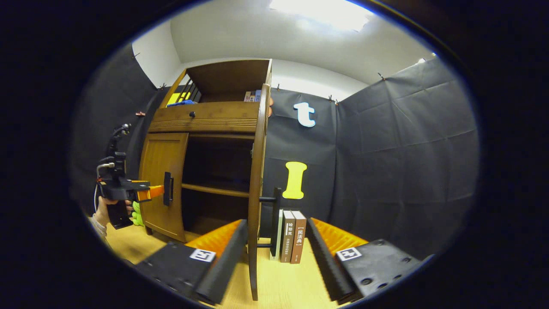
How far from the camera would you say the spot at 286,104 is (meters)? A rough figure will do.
1.14 meters
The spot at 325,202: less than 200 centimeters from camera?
yes
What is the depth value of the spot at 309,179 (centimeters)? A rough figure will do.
105 centimeters
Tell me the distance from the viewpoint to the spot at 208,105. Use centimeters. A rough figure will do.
49 centimeters
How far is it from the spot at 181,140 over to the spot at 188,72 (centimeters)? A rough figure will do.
68 centimeters
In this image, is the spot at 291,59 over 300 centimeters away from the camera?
no
